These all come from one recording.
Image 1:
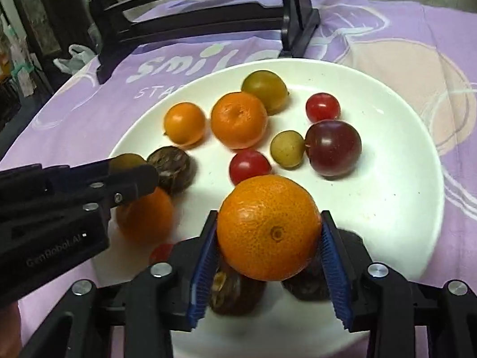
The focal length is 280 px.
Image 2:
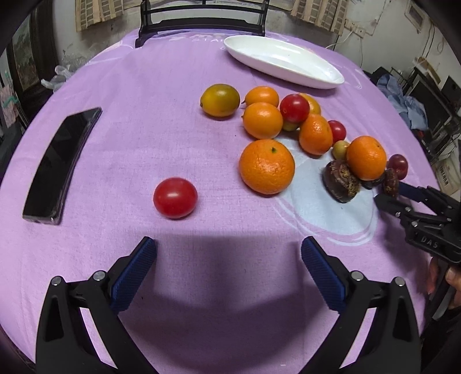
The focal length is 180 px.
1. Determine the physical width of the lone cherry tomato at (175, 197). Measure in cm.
Roughly 3.0 centimeters.
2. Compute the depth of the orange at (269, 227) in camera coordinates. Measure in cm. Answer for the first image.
9.4 centimeters or so.
